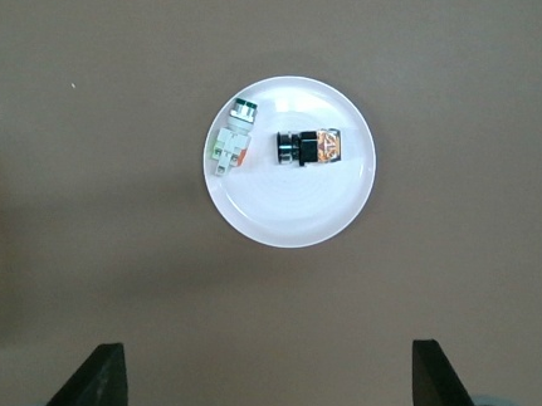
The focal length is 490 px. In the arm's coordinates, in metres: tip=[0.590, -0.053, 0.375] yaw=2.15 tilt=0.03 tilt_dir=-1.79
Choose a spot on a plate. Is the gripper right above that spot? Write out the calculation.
Plate: at (279, 204)
Spot straight below the gripper: (295, 195)
Offset right in the image ≈ -0.017 m
Offset up in the image ≈ -0.010 m
Image right, in the arm's axes = (cos(yaw), sin(yaw)) = (cos(2.15), sin(2.15)) = (-0.547, 0.837)
Image up, in the arm's axes = (-sin(yaw), cos(yaw)) = (-0.837, -0.547)
Move = offset right · image right + offset up · image up = -0.017 · (-0.547, 0.837) + (-0.010) · (-0.837, -0.547) = (0.018, -0.009) m
New position = tip + move = (0.590, -0.053) + (0.018, -0.009) = (0.608, -0.062) m
Distance to move = √(0.018² + (-0.009)²) = 0.02012 m
Lined up (within 0.02 m)? 0.02012 ≥ 0.02, so no
